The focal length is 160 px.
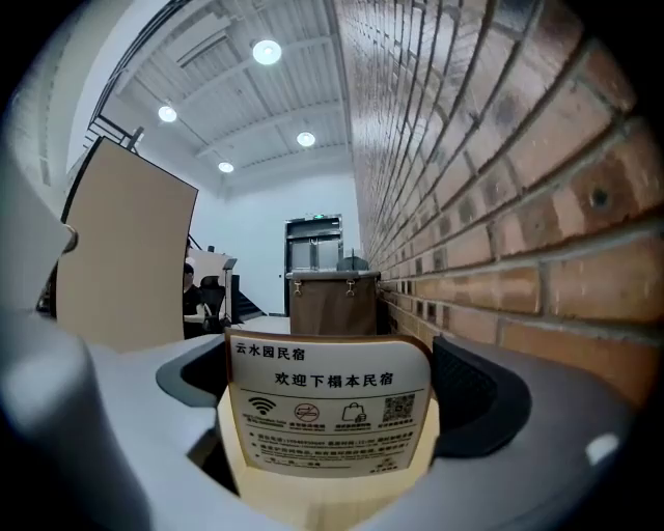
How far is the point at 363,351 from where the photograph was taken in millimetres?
76

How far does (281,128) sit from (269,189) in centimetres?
206.3

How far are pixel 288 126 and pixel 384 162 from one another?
5.01 m

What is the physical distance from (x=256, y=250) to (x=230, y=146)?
3726 millimetres

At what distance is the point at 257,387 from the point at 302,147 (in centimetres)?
623.5

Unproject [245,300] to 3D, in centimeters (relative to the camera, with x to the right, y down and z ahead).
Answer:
(-259.2, 118.8, 434.3)

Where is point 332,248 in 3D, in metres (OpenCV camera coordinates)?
(0.059, -0.380, 4.532)

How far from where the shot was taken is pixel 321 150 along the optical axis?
4.89m

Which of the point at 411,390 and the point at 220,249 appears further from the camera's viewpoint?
the point at 220,249

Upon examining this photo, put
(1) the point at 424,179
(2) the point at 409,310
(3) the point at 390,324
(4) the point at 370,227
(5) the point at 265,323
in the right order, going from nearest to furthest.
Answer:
(1) the point at 424,179, (2) the point at 409,310, (3) the point at 390,324, (4) the point at 370,227, (5) the point at 265,323

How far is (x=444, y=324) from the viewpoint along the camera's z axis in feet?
0.85

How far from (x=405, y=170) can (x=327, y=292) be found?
1.715 ft

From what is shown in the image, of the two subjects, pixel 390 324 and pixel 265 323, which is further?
pixel 265 323

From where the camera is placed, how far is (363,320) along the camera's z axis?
1.913 feet

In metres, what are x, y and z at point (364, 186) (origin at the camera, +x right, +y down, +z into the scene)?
(0.410, -0.902, 1.743)

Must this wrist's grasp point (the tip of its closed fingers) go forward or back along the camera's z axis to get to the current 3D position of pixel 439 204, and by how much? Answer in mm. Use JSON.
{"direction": "forward", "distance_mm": 160}

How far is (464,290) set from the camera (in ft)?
0.67

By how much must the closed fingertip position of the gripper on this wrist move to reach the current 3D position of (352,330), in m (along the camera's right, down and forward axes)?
(0.092, 0.218, 0.473)

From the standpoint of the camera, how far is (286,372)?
0.07m

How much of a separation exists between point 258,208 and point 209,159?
9.274ft

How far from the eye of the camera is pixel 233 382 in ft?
0.23

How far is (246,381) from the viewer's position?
0.07 meters

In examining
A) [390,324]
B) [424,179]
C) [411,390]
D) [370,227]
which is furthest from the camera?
[370,227]

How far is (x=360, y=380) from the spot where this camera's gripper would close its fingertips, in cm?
4.4

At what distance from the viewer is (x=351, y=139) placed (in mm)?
3948

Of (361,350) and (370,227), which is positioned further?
(370,227)

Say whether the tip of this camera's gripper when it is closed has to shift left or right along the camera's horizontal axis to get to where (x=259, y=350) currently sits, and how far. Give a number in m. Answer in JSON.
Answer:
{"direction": "left", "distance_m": 0.033}
